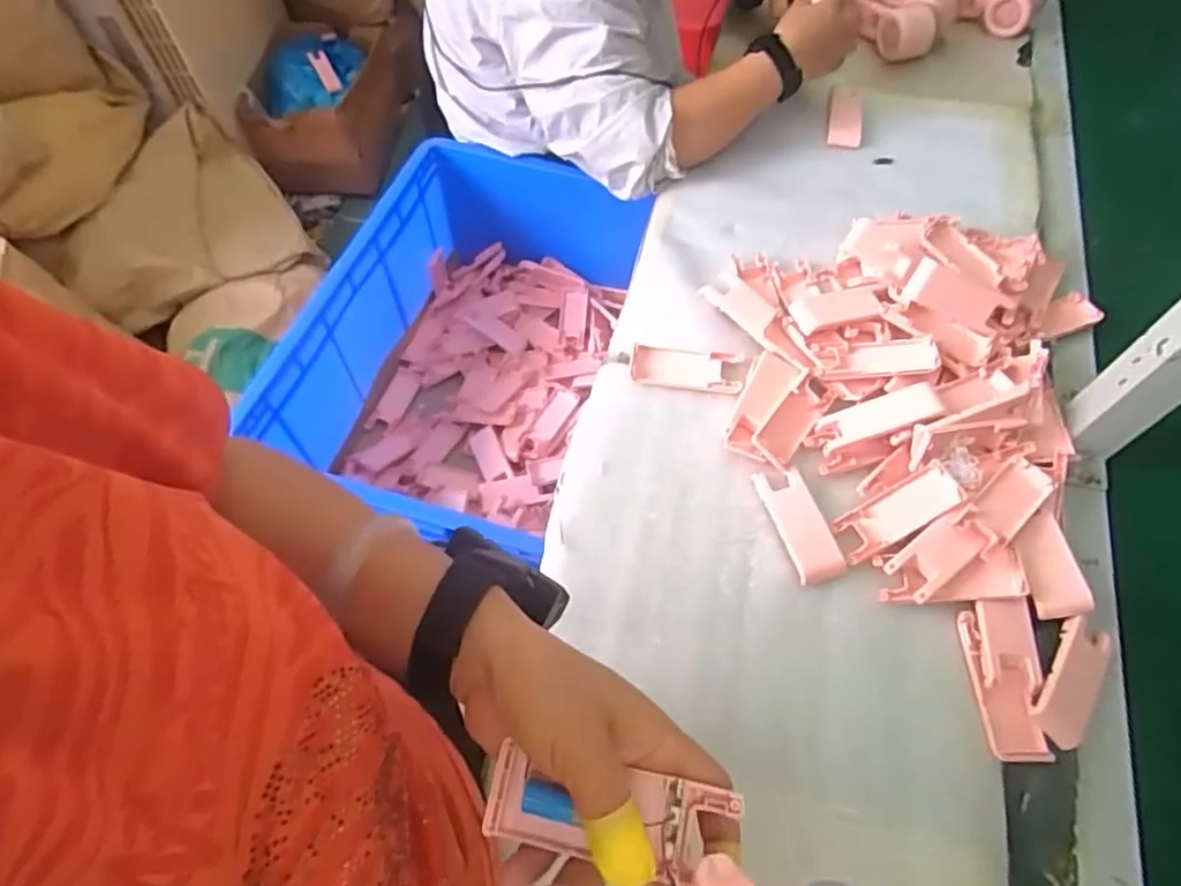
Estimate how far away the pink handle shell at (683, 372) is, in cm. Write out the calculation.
Edges: (629, 364), (746, 376)
True size: about 11.2 cm
Apparent size = sqrt((746 - 629)^2 + (376 - 364)^2) = 118 px
Focal length: about 680 px
Distance = focal length * true size / apparent size = 680 * 11.2 / 118 = 64.5 cm
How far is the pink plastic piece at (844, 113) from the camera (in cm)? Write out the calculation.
Edges: (847, 87), (843, 148)
True size: about 7.5 cm
Apparent size = sqrt((847 - 843)^2 + (148 - 87)^2) = 61 px
Distance = focal length * true size / apparent size = 680 * 7.5 / 61 = 83.6 cm
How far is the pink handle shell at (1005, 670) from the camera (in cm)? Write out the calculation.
Edges: (989, 600), (1022, 762)
True size: about 12.3 cm
Apparent size = sqrt((1022 - 989)^2 + (762 - 600)^2) = 165 px
Distance = focal length * true size / apparent size = 680 * 12.3 / 165 = 50.7 cm
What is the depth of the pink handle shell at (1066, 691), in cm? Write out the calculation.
Edges: (1105, 633), (1059, 749)
True size: about 9.3 cm
Apparent size = sqrt((1105 - 1059)^2 + (749 - 633)^2) = 125 px
Distance = focal length * true size / apparent size = 680 * 9.3 / 125 = 50.6 cm
